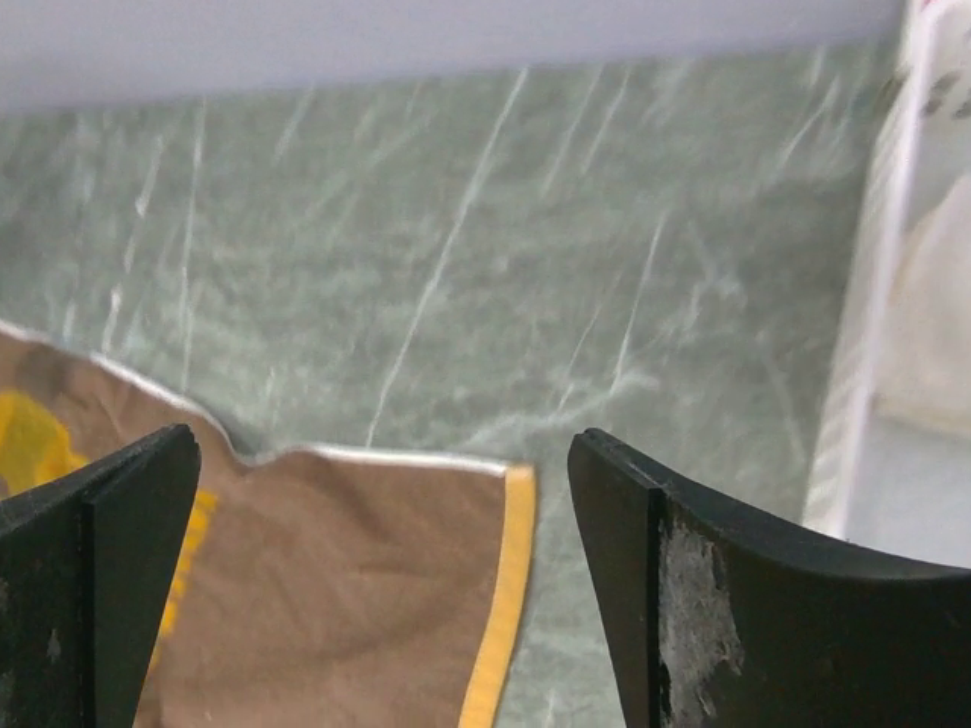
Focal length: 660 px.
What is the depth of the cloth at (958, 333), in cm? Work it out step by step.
Physical size: about 10.4 cm
Edges: (958, 181), (958, 434)
Apparent size = 434 - 181 = 253 px
Distance = focal length * physical size / apparent size = 660 * 10.4 / 253 = 27.1 cm
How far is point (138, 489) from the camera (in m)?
0.116
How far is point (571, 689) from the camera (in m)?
0.310
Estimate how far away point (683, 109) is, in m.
0.369
